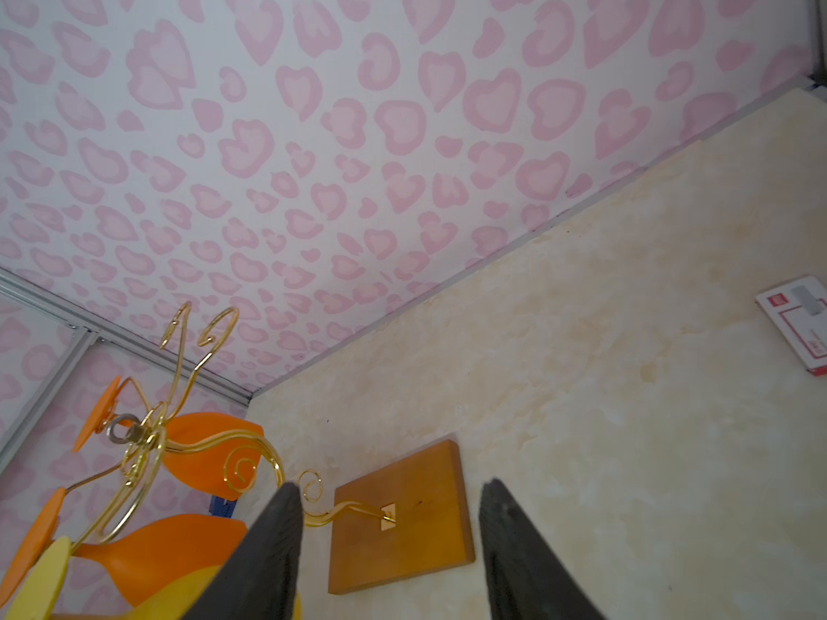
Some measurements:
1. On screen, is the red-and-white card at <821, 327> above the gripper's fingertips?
yes
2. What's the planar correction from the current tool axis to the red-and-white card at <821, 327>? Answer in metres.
right by 0.337 m, then down by 0.062 m
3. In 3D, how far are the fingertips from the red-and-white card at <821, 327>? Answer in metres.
0.389 m
